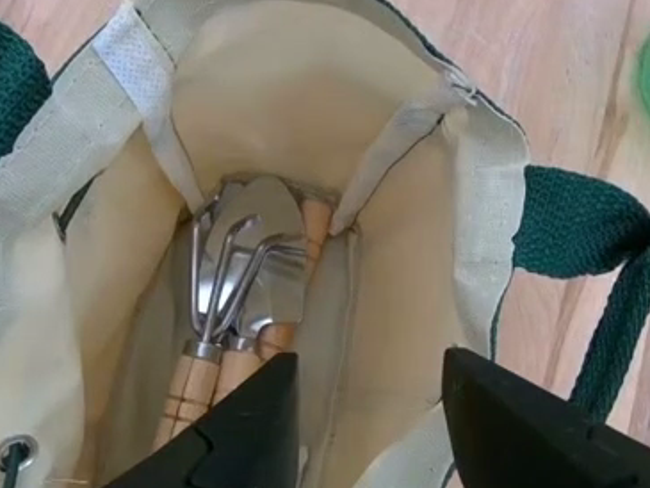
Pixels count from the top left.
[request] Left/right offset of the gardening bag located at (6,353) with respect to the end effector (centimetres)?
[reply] 8.0 cm left
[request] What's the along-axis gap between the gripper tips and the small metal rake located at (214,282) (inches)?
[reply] 4.8 in
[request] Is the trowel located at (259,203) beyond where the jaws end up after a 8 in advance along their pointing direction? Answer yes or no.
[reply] no
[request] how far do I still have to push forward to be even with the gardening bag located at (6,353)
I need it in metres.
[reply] 0.020 m
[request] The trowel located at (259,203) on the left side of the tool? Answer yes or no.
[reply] yes
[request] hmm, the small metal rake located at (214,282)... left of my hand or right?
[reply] left
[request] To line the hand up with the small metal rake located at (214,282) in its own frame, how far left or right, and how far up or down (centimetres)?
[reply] 5.0 cm left / 3.0 cm down
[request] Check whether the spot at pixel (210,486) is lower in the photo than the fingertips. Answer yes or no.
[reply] yes
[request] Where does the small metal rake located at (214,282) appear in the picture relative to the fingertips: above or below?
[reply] above
